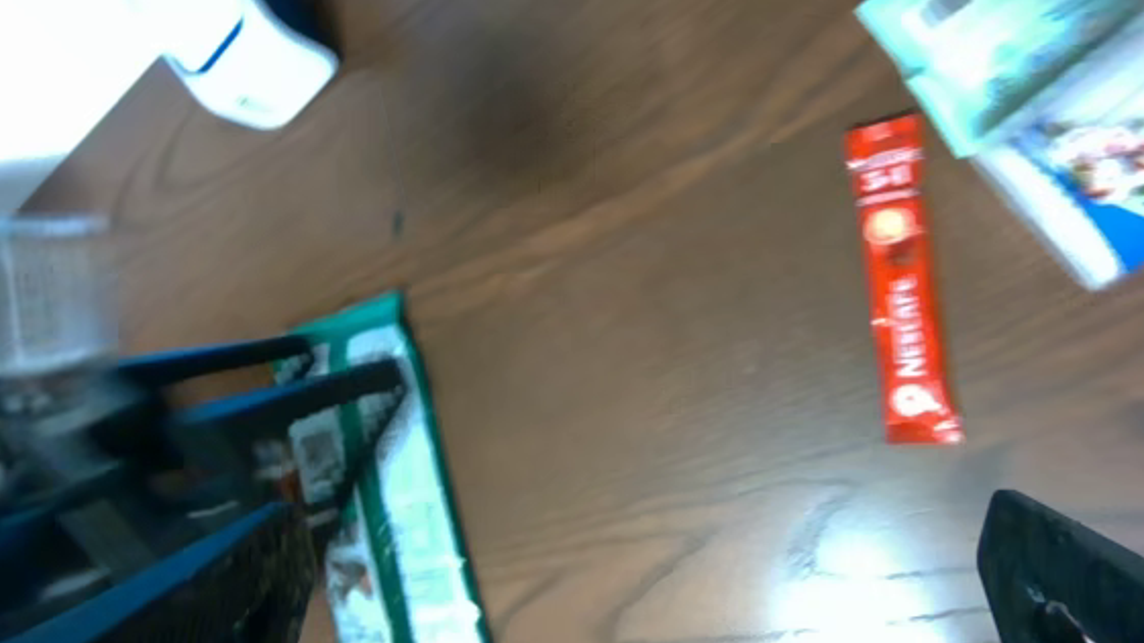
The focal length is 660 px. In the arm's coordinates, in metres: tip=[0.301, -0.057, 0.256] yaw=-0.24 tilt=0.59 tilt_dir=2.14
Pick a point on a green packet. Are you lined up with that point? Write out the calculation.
Green packet: pixel (992, 21)
Where the gripper would land: (869, 367)
Error right in the image ≈ 0.052 m
Error up in the image ≈ 0.153 m
Image right, in the arm's axes = (cos(yaw), sin(yaw)) = (cos(-0.24), sin(-0.24)) = (0.971, -0.238)
Image up, in the arm's axes = (-sin(yaw), cos(yaw)) = (0.238, 0.971)
Move = error right * image right + error up * image up = 0.052 * (0.971, -0.238) + 0.153 * (0.238, 0.971) = (0.087, 0.136) m
Goal = tip + move = (0.301, -0.057) + (0.087, 0.136) = (0.388, 0.079) m
Length of the move = sqrt(0.087^2 + 0.136^2) = 0.161 m
Lined up (within 0.02 m)? 0.161 >= 0.02, so no
